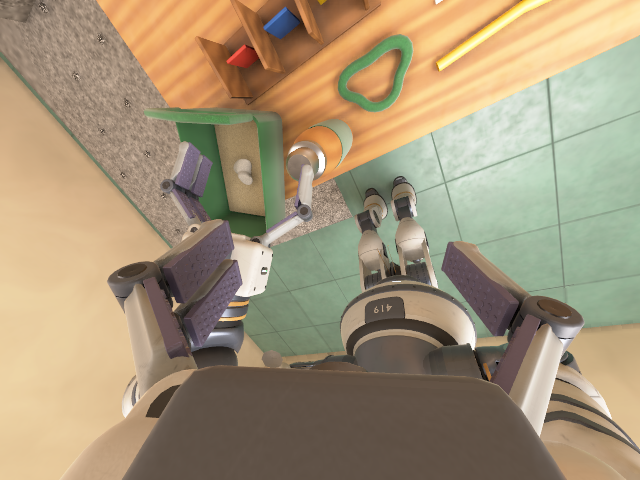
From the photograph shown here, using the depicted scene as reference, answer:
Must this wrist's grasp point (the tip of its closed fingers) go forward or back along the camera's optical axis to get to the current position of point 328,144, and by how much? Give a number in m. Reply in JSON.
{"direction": "forward", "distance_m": 0.213}

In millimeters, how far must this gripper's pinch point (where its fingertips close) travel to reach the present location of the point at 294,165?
212

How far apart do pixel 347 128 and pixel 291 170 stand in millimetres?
236

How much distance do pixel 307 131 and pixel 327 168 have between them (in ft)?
0.211

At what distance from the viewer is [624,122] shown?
94.8cm

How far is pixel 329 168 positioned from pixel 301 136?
0.065 metres

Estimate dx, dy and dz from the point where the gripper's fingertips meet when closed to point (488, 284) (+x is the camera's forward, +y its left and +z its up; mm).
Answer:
(-40, -59, -10)

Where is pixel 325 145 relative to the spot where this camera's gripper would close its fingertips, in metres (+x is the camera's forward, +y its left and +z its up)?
(0.208, 0.002, 0.151)

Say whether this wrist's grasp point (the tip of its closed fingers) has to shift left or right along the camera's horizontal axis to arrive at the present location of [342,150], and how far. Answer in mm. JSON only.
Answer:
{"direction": "right", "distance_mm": 30}

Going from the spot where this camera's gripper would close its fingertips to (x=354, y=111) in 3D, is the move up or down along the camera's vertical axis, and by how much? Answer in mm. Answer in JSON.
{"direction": "up", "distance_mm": 301}

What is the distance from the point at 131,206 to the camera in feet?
6.118

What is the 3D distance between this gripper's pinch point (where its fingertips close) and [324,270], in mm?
1635

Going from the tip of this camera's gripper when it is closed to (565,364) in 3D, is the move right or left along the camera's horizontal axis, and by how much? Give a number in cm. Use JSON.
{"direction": "right", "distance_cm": 33.1}

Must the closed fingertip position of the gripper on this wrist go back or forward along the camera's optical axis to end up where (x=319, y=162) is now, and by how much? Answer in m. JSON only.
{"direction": "forward", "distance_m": 0.191}

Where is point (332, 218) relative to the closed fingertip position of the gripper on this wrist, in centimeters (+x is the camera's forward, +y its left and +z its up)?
(135.9, -7.3, 15.0)

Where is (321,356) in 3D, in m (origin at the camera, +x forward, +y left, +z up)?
(2.299, -0.015, -1.186)

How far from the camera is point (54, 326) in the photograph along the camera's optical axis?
1.323m

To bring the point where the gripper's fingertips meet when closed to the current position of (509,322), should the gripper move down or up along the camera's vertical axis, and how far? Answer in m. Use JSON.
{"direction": "down", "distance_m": 0.023}

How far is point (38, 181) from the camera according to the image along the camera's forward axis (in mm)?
1442

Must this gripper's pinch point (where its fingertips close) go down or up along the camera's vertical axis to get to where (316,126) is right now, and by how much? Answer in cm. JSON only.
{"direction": "up", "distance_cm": 20.2}
